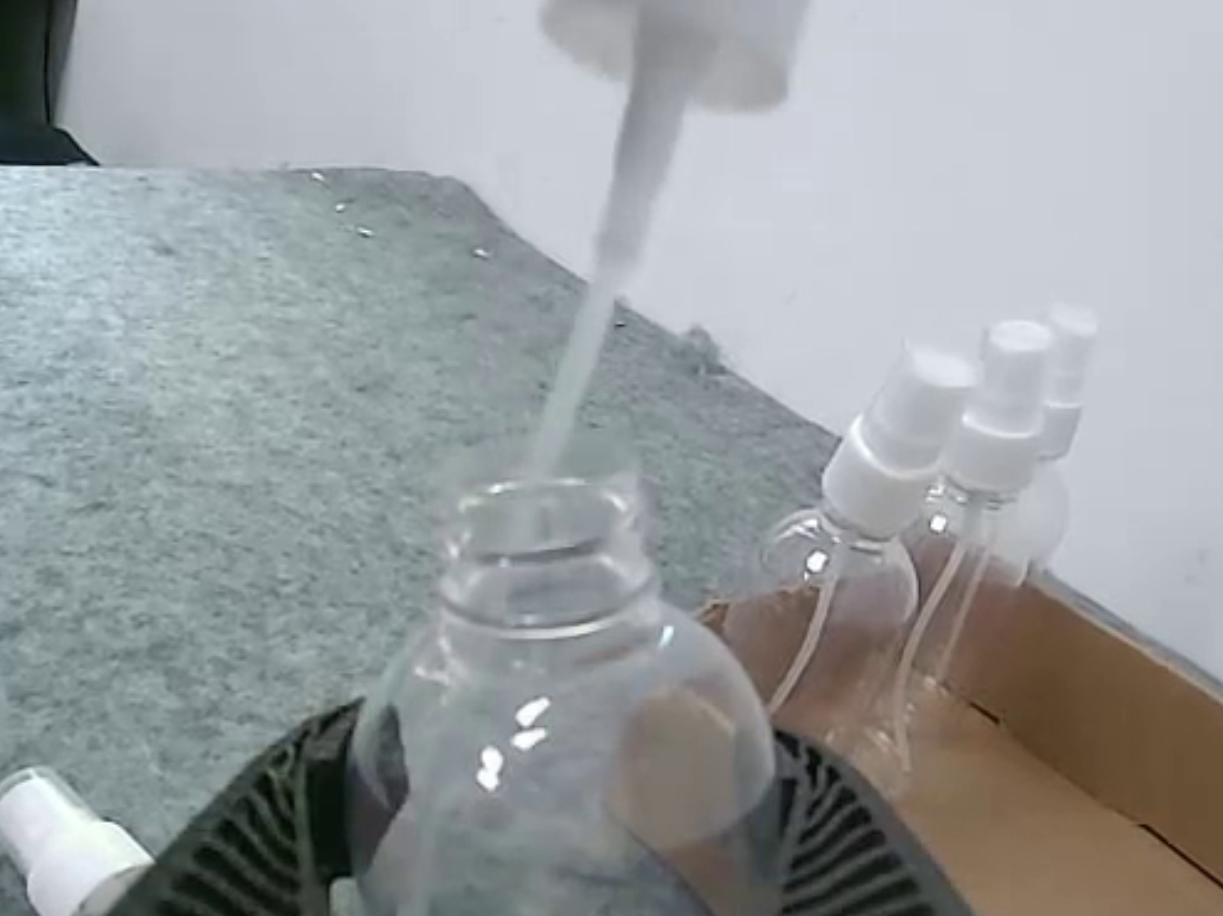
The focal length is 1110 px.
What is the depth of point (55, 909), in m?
0.223
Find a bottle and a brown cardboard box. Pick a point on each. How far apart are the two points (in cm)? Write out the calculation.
Bottle: pixel (565, 790), depth ~ 10.4 cm
Brown cardboard box: pixel (1154, 852), depth ~ 34.5 cm
Gap in the image plane ~ 19.2 cm
Depth gap = 34.5 - 10.4 = 24.1 cm
Straight-line distance = sqrt(gap in the image plane**2 + depth gap**2) = sqrt(19.2**2 + 24.1**2) = 30.8 cm
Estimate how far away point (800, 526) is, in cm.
26.2
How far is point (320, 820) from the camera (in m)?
0.106
